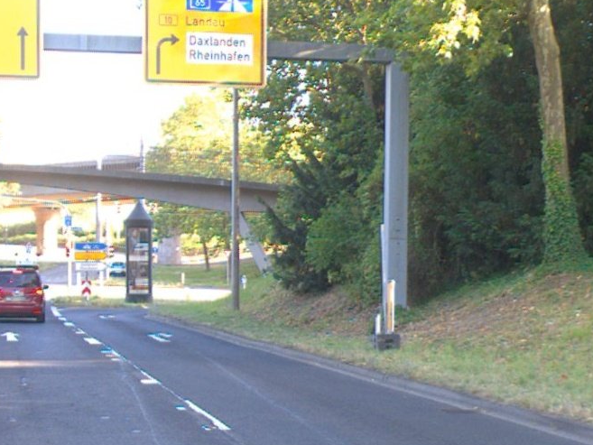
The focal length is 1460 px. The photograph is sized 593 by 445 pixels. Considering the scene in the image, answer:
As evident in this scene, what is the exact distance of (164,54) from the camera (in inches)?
1181

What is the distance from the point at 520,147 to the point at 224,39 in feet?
22.4

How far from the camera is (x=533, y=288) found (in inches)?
1127

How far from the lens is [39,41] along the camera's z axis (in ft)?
97.3

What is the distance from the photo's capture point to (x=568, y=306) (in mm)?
25692

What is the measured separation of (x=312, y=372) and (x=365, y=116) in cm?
1814

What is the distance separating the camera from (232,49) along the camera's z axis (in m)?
30.2

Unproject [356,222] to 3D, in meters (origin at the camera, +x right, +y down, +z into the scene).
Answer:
(1.63, 0.01, 39.55)

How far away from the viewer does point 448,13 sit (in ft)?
98.7

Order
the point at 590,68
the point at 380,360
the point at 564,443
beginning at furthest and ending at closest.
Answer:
1. the point at 590,68
2. the point at 380,360
3. the point at 564,443

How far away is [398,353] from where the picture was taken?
79.8 ft

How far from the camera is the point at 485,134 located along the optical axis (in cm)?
3593

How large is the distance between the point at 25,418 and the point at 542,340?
31.4 feet

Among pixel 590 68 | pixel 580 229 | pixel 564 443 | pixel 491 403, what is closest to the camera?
pixel 564 443

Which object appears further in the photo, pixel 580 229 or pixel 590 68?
pixel 590 68

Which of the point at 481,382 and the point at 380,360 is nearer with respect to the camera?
the point at 481,382

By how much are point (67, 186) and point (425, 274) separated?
4094 cm

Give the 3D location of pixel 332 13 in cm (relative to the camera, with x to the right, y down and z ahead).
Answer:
(129, -698, 5144)

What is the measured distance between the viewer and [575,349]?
2110cm

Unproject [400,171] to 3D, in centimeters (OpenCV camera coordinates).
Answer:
(220, -104, 3092)

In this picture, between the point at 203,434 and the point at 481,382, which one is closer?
the point at 203,434

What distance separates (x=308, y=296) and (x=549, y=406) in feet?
98.6

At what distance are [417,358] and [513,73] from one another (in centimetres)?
1108
